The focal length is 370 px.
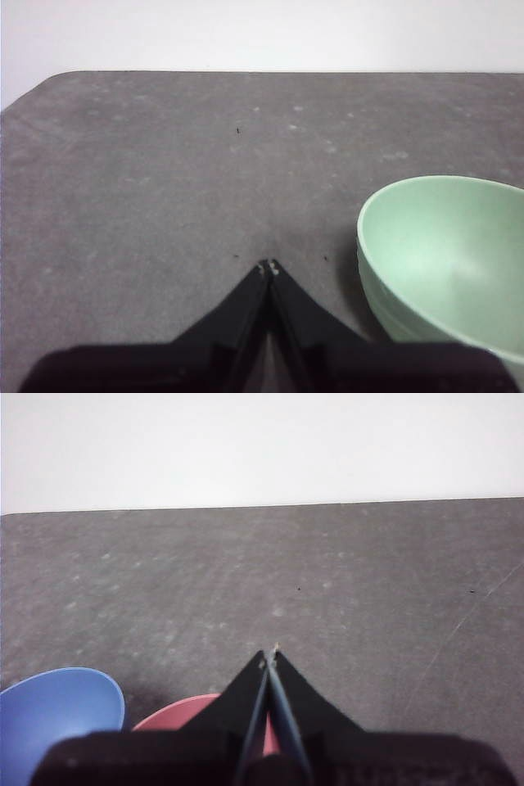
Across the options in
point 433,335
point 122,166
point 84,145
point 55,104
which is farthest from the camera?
point 55,104

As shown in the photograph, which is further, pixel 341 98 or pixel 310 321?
pixel 341 98

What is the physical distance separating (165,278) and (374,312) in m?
0.157

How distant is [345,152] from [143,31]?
0.474m

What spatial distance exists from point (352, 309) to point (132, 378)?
235mm

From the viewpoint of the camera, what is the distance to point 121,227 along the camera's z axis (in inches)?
13.15

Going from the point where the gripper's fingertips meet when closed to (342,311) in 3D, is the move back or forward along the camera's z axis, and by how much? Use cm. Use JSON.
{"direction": "forward", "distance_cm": 14.1}

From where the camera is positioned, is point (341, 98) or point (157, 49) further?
point (157, 49)

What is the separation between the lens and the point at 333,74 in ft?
2.417

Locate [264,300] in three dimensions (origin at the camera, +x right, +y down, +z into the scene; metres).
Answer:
(-0.001, 0.031, 0.111)

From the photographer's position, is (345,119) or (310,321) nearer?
(310,321)

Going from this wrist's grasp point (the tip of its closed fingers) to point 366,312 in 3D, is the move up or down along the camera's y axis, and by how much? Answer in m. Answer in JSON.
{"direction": "down", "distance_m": 0.053}

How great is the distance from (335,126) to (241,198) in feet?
0.732

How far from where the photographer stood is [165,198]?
1.230 feet

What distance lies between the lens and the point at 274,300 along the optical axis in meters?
0.105

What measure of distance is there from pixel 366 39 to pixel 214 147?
440 mm

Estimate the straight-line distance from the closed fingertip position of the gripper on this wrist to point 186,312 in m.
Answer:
0.158

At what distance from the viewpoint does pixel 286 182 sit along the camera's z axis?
1.323 feet

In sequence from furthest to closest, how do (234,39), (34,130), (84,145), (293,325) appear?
(234,39), (34,130), (84,145), (293,325)

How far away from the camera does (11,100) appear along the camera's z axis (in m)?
0.747

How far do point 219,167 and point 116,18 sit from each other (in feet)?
1.462

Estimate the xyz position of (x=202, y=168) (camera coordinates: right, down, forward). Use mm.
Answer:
(-75, -33, 426)

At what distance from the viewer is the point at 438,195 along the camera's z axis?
275 millimetres

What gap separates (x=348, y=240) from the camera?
328 millimetres

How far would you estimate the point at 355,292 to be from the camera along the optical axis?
280mm

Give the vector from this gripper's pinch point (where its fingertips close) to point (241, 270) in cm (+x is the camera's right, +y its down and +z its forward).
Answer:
(-2.2, 2.9, 17.1)

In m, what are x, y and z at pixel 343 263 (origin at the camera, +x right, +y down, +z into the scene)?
(0.062, 0.054, 0.305)
